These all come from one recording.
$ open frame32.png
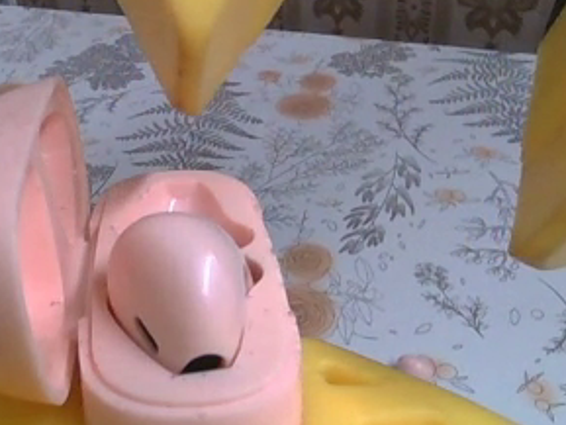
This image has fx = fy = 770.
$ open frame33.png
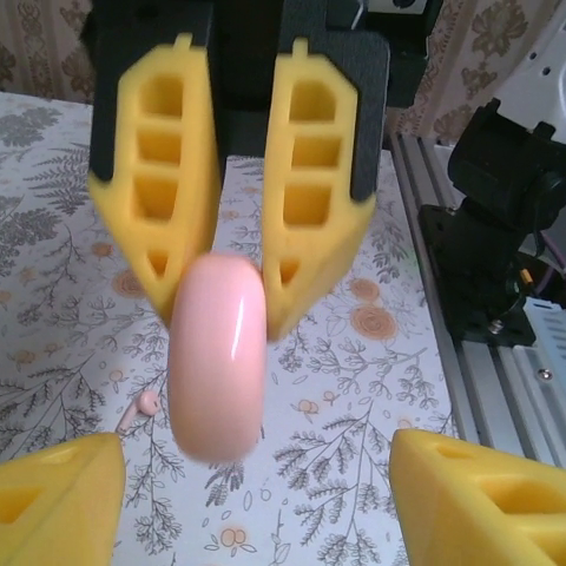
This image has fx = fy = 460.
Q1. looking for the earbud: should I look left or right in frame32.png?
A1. left

